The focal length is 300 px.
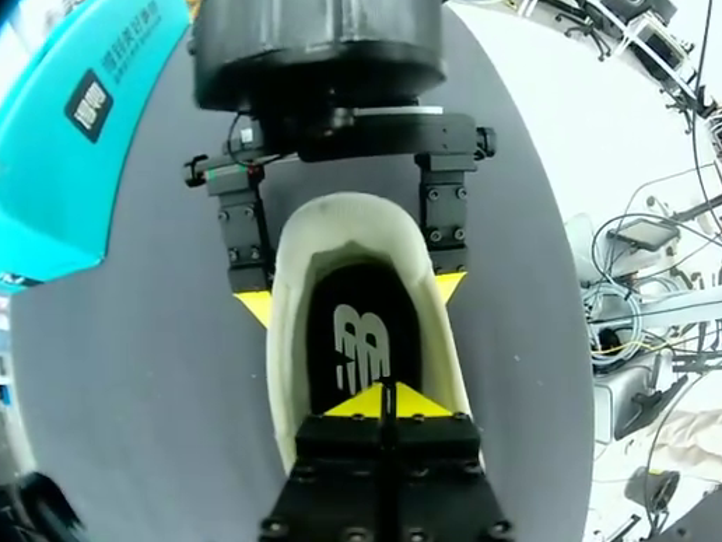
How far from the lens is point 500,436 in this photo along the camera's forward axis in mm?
170

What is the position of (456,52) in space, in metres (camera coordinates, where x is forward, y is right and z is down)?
(0.260, 0.104, -0.256)

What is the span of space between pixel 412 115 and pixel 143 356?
23.9 centimetres

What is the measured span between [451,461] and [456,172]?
11.6cm

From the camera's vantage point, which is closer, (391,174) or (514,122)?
(391,174)

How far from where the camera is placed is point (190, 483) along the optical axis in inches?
6.09

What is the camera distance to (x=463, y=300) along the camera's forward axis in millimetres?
192

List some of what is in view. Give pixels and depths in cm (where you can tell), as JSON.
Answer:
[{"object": "pale grey knit shoe", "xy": [351, 220]}, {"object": "black foam insole", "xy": [351, 301], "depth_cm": 14.1}]

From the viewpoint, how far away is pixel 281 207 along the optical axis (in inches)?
8.03

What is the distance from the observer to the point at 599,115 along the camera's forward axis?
43.53 inches

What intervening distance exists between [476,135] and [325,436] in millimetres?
126

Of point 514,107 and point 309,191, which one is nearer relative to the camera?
point 309,191

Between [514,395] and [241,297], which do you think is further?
[514,395]

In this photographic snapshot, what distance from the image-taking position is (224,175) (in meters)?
0.122

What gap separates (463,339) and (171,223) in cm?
23.8

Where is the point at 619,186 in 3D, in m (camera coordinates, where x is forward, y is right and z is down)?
(1.069, 1.354, -0.470)

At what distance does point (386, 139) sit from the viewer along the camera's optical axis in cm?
11.1

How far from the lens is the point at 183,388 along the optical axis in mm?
173
